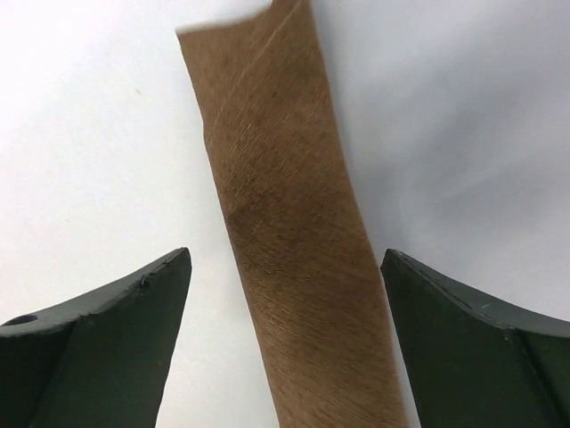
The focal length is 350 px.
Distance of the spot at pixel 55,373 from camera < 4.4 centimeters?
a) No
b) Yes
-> a)
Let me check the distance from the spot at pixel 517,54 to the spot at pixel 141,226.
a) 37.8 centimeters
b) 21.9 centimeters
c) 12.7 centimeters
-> b)
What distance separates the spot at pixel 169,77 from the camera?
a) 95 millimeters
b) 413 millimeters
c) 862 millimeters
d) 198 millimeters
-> d)
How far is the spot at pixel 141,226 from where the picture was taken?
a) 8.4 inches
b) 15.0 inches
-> a)
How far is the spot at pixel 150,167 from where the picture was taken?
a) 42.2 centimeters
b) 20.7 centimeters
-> b)
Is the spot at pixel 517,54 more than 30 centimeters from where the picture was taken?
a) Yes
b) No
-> b)
